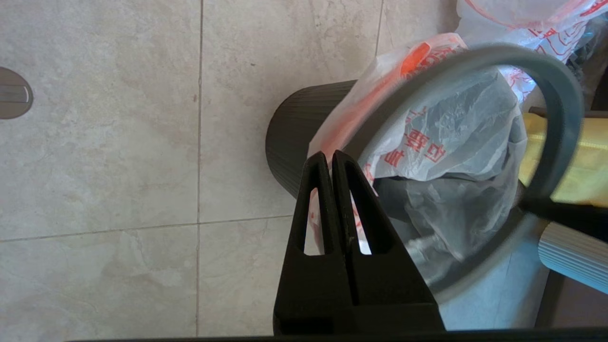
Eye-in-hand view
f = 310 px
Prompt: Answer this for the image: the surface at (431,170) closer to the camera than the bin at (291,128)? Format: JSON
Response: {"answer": true}

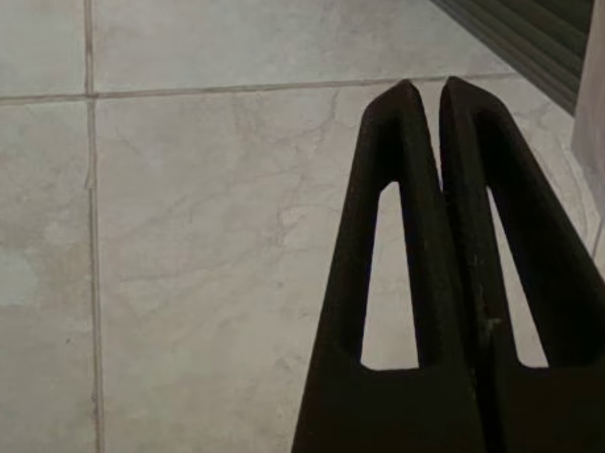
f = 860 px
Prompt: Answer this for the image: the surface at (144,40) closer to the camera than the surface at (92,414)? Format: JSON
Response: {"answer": true}

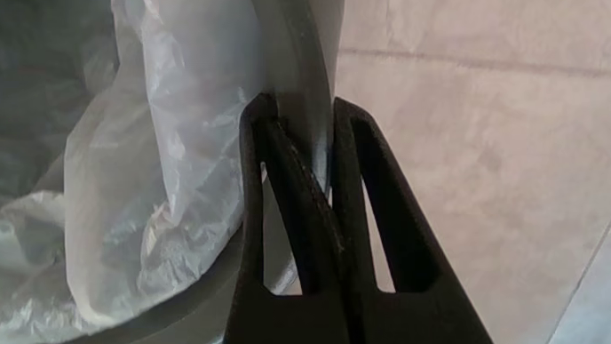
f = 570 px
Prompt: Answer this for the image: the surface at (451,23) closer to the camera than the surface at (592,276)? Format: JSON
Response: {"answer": true}

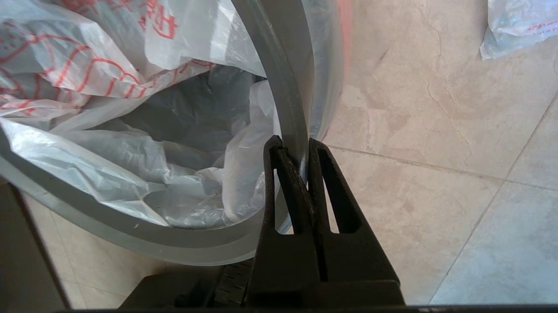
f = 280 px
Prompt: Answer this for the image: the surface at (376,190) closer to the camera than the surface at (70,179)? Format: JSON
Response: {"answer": false}

